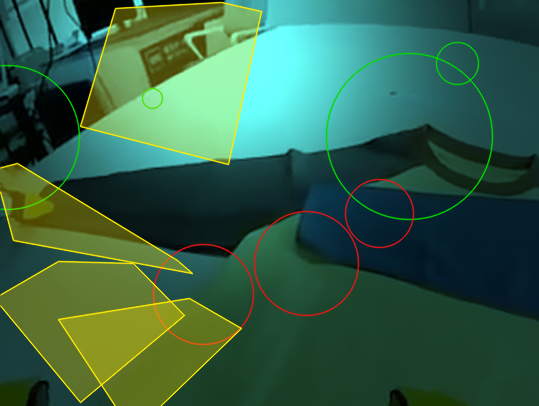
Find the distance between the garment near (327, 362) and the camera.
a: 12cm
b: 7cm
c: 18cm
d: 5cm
c: 18cm

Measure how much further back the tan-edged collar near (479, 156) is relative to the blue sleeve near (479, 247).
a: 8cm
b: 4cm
a: 8cm

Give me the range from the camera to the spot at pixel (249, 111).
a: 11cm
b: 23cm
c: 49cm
c: 49cm

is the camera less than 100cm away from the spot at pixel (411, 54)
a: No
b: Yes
b: Yes

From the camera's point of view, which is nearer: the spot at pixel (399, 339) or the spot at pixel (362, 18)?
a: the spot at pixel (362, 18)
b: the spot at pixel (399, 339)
b: the spot at pixel (399, 339)

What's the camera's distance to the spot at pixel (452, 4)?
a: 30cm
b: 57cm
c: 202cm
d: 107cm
c: 202cm

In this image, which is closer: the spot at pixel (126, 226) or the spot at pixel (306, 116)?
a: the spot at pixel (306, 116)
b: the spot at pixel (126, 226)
b: the spot at pixel (126, 226)

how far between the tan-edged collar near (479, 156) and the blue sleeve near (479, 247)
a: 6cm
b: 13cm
b: 13cm

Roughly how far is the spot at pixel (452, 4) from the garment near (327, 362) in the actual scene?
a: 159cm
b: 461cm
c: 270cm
c: 270cm

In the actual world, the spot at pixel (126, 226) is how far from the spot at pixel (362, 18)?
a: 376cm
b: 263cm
b: 263cm

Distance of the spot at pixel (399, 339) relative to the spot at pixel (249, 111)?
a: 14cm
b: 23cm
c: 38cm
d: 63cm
c: 38cm

